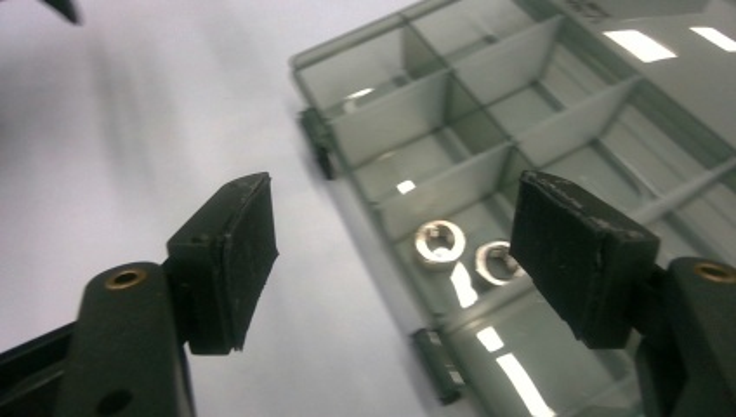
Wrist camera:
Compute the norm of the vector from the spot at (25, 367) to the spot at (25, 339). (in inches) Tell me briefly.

I'd say 6.9 in.

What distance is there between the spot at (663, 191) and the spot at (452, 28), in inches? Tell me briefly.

Around 6.1 in.

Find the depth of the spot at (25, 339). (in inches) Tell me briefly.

Roughly 7.3 in from the viewpoint.

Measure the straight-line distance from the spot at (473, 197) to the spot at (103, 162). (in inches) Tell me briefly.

approx 8.8 in

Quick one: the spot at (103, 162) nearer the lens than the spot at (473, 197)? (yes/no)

No.

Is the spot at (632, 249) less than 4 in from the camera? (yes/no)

Yes.

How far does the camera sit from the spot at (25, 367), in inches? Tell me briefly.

About 2.3 in.

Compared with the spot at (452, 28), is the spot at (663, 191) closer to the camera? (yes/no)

Yes.

